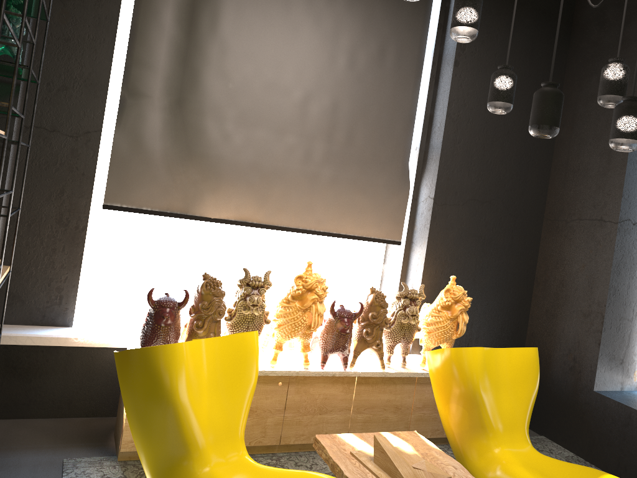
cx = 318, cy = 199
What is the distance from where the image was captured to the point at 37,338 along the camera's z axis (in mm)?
3119

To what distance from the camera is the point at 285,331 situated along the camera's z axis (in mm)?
3234

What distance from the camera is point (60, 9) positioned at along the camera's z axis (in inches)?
128

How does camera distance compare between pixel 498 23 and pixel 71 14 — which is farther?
pixel 498 23

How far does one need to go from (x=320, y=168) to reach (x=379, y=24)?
1.17 m

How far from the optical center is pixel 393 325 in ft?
11.8

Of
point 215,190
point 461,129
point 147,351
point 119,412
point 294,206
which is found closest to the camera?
point 147,351

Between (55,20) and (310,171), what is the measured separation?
185 centimetres

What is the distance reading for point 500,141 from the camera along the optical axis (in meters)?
4.32

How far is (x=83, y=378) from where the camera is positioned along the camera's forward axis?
340cm

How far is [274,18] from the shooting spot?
12.3 feet

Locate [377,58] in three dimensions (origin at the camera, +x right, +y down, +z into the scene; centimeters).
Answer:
(44, -105, 410)

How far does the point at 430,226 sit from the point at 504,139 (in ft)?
3.13

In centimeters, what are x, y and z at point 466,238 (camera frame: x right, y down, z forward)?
(114, 31, 424)

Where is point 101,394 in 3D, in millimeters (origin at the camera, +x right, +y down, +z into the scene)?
(-1363, 1223, 3450)

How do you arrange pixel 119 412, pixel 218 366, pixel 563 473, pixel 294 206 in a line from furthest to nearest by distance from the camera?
1. pixel 294 206
2. pixel 119 412
3. pixel 563 473
4. pixel 218 366

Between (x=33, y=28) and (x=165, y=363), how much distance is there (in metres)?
2.11

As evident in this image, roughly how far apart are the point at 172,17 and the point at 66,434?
259 cm

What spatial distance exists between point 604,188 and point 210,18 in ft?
10.0

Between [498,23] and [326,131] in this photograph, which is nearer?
[326,131]

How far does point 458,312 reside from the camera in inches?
143

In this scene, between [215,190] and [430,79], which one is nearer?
[215,190]

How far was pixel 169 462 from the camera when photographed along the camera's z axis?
7.28 feet
